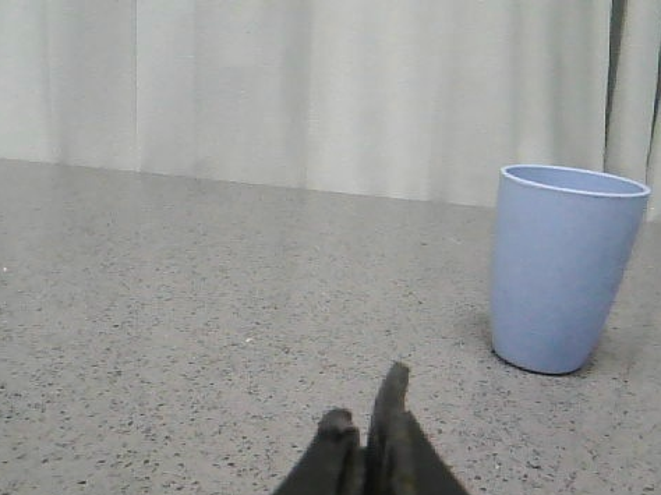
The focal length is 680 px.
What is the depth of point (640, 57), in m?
0.73
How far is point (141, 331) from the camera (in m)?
0.38
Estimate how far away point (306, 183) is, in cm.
77.5
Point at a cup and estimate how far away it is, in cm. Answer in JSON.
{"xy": [568, 222], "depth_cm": 34.1}
